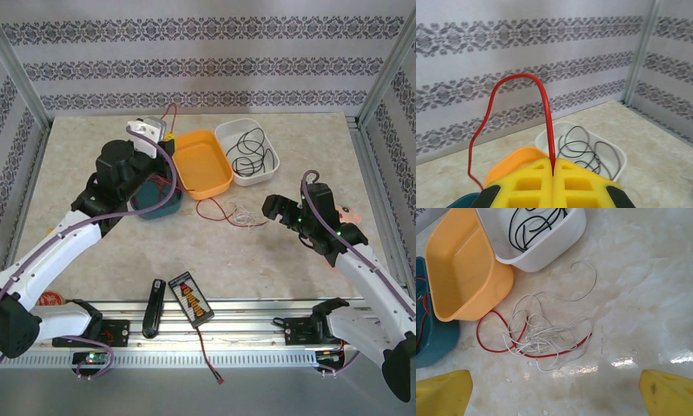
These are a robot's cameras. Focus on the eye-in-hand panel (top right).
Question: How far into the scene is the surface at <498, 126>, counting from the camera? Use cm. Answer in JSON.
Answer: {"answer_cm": 57.4}

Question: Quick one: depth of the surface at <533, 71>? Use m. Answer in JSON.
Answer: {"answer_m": 0.543}

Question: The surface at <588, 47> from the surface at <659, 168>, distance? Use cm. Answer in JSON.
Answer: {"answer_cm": 45.2}

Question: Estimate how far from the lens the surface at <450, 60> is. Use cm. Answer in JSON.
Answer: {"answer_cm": 41.1}

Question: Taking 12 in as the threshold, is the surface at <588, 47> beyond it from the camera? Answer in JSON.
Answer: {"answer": true}

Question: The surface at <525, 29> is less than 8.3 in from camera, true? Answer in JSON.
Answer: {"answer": false}

